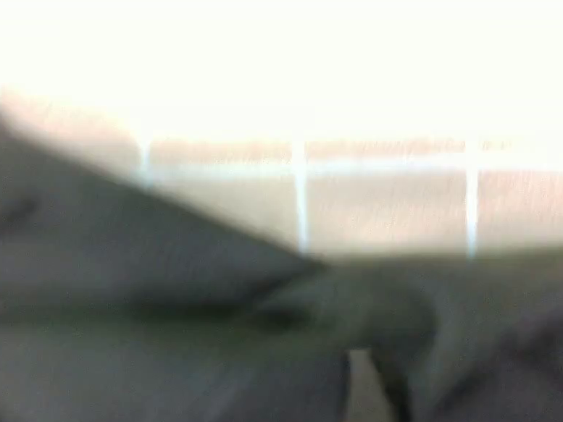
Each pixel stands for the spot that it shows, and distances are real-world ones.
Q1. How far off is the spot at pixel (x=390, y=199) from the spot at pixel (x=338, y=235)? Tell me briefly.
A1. About 18 mm apart.

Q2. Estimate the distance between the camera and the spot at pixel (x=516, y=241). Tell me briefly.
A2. Depth: 185 mm.

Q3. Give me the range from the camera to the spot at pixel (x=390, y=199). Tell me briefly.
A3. About 189 mm.

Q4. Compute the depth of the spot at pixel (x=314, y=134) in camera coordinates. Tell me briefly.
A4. Estimated at 189 mm.

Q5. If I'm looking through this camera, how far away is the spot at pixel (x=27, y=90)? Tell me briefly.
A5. 199 mm.

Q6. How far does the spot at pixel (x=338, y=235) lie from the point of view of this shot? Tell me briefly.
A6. 192 mm or so.

